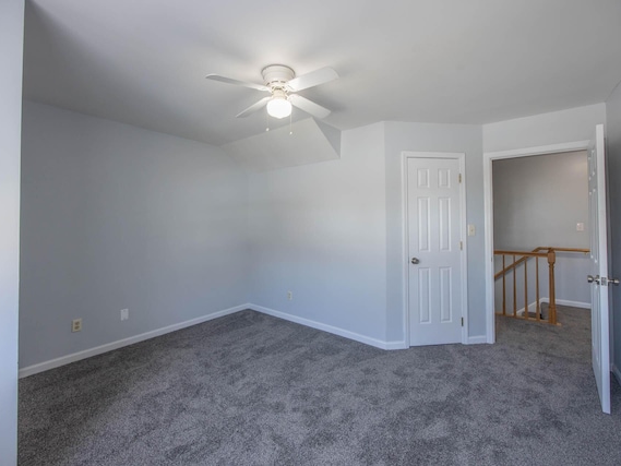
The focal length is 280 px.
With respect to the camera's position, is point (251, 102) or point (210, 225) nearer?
point (251, 102)

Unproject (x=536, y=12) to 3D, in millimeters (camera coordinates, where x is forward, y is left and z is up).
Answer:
(1401, -1130, 1102)

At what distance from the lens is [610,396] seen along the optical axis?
2016 mm

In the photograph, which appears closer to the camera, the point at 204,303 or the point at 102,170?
the point at 102,170

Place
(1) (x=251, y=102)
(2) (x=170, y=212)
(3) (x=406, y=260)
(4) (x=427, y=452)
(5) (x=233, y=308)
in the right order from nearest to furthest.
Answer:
(4) (x=427, y=452) → (1) (x=251, y=102) → (3) (x=406, y=260) → (2) (x=170, y=212) → (5) (x=233, y=308)

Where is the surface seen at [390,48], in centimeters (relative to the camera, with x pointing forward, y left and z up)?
(169, -48, 110)

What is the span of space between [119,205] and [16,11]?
6.65ft

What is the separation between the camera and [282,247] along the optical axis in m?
3.94

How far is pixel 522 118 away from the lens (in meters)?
2.73

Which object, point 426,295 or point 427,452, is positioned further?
point 426,295

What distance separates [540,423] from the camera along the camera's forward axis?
1765 mm

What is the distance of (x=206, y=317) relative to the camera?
12.4 ft

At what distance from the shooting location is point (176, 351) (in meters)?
2.90

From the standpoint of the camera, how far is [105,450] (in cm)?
166

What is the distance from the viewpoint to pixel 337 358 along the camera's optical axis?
8.95 ft

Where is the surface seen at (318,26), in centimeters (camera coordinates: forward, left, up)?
(152, -4, 110)

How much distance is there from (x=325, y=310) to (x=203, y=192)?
7.21ft

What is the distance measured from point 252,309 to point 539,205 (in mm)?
4779

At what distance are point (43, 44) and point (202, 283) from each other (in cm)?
273

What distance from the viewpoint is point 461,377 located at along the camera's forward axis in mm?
2333

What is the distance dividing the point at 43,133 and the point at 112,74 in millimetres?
1124

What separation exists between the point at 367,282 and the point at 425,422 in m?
1.44

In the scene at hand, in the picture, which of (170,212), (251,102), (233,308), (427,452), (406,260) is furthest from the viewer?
(233,308)
